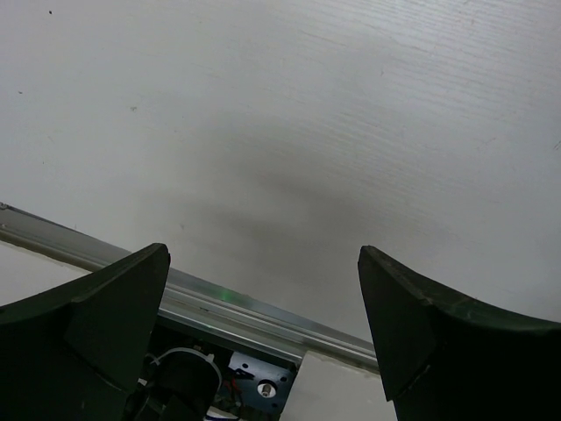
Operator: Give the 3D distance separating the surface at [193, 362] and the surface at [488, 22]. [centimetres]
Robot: 34.6 cm
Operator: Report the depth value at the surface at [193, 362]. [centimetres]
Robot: 32.0 cm
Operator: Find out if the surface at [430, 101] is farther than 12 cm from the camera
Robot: Yes
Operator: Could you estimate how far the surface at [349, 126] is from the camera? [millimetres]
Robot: 243 mm
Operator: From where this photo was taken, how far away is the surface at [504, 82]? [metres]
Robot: 0.214 m
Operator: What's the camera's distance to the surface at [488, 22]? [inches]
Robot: 8.0 in
